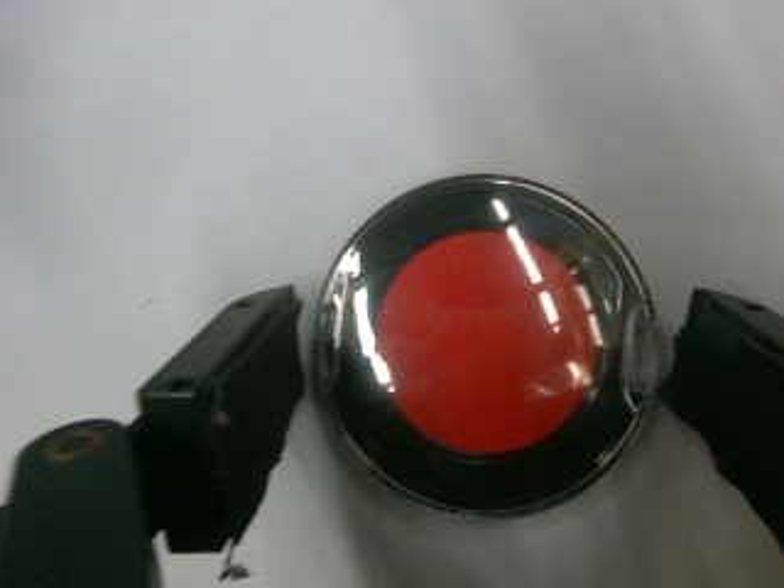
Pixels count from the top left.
Quick check: width of the round case at (486,351)? Tell me briefly.
Answer:
The estimated width of the round case at (486,351) is 2.4 inches.
